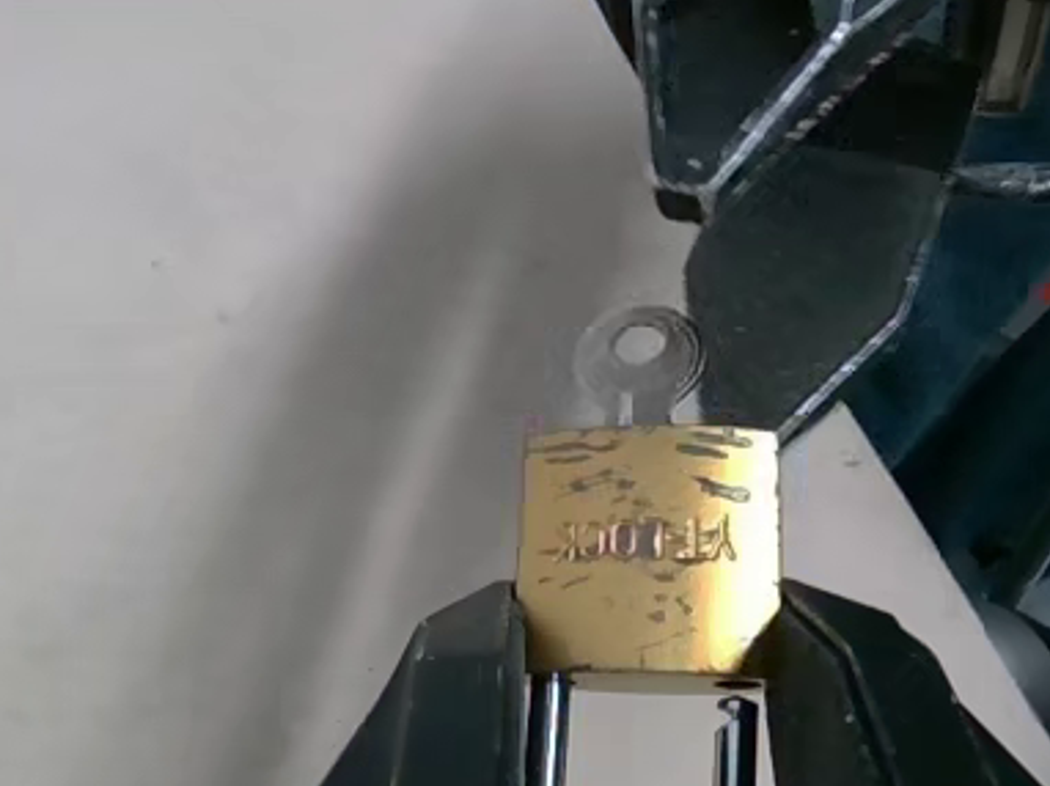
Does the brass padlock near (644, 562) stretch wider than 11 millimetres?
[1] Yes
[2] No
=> 1
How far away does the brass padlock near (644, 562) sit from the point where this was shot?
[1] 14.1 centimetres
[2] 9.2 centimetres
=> 2
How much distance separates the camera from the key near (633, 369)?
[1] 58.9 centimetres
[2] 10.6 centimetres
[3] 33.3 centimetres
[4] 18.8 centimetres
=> 2
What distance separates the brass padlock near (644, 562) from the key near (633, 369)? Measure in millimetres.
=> 23 millimetres.
